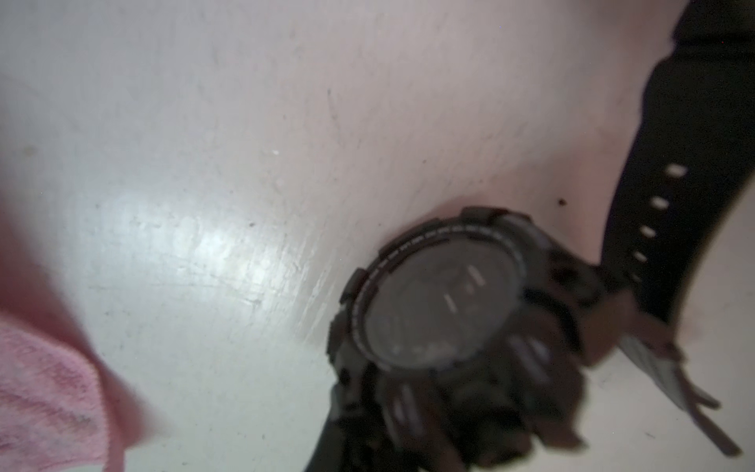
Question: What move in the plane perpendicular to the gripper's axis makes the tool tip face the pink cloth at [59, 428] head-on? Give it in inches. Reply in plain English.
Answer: Centering the claw on the pink cloth means moving it 5.1 inches to the left and 1.2 inches down.

